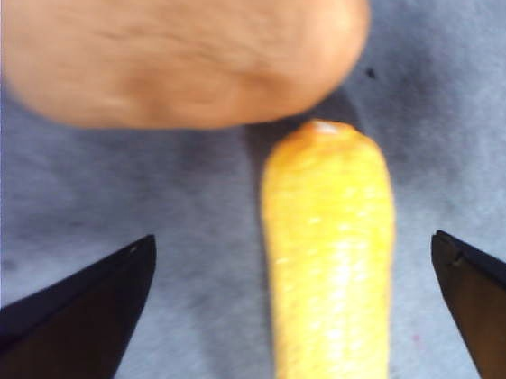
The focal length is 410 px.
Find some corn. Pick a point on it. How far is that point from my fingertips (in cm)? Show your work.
Where the fingertips would meet: pixel (295, 246), depth: about 13.3 cm
Corn: pixel (329, 254), depth: about 12.1 cm
Forward = object depth - fingertip depth = 12.1 - 13.3 = -1.2 cm
Right of the fingertips: about 1.0 cm
Down from the fingertips: about 0.0 cm
Distance = sqrt(forward^2 + right^2 + down^2) = sqrt((-1.2)^2 + 1.0^2 + 0.0^2) = 1.6 cm
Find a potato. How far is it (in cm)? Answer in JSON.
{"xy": [181, 32], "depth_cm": 9.2}
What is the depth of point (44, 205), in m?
0.151
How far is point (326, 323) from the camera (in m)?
0.127
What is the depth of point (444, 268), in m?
0.121
